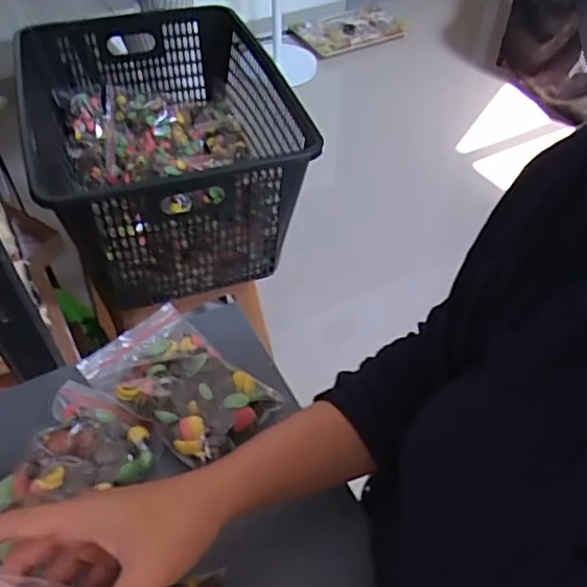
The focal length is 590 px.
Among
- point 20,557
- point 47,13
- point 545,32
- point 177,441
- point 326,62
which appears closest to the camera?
point 20,557

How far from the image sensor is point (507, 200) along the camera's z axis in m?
0.312

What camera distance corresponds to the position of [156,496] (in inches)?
12.24

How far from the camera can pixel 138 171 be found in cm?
115.0

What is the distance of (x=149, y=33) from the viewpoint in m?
1.276

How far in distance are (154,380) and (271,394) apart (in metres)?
0.094

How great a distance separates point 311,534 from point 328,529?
1.2 centimetres

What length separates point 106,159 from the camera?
1.238m

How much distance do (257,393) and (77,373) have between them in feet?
0.484

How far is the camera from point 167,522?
304 millimetres

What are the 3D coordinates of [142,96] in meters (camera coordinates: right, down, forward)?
(-0.351, -0.458, 1.362)

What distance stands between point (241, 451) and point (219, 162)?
89.1cm

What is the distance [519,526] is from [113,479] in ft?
0.890

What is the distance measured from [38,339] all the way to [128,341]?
75mm

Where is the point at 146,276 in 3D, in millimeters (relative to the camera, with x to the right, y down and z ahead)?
(-260, -31, 1039)

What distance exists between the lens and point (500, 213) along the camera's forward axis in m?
0.316

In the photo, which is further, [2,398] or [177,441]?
[2,398]

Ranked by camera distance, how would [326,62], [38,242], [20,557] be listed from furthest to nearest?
[326,62], [38,242], [20,557]

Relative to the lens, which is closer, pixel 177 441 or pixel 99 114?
pixel 177 441

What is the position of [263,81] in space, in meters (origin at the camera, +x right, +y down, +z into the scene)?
(-0.057, -0.403, 1.117)

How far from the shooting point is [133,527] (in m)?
0.298

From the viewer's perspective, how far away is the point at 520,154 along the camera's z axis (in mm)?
2265
